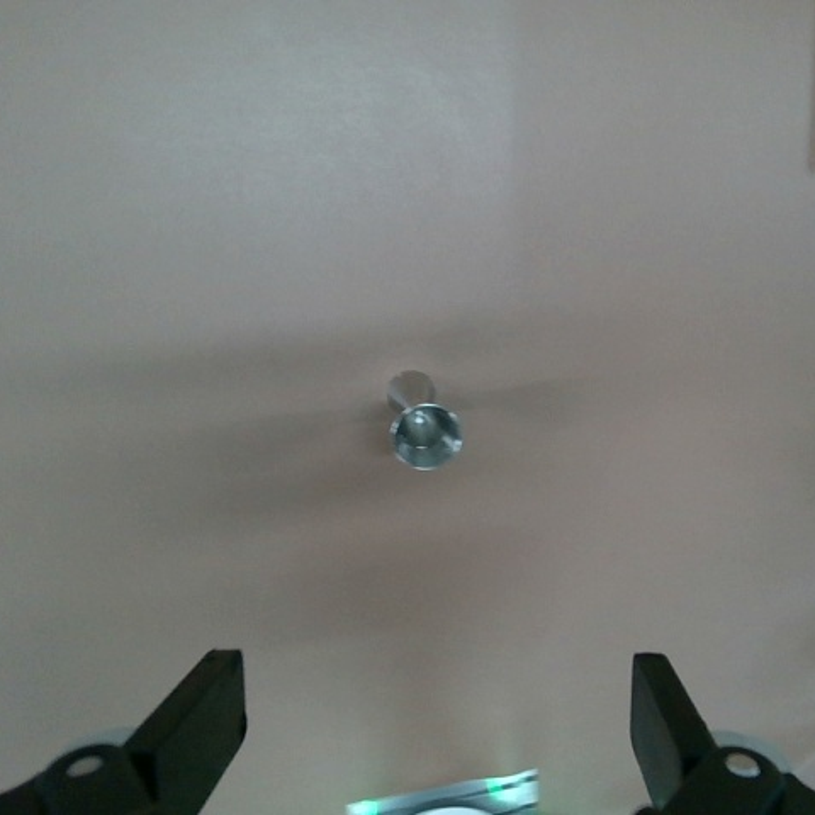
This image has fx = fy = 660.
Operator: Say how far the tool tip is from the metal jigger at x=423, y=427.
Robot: About 311 mm
